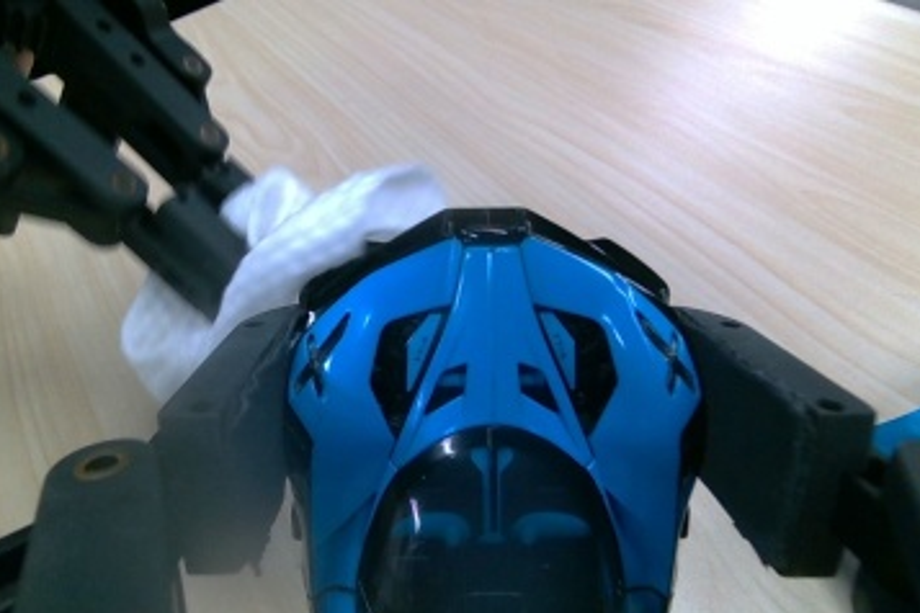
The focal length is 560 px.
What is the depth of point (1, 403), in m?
0.243
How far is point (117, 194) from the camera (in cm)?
11.5
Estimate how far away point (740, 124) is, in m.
0.294
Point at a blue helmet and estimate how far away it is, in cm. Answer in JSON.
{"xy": [493, 392], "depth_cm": 7.4}
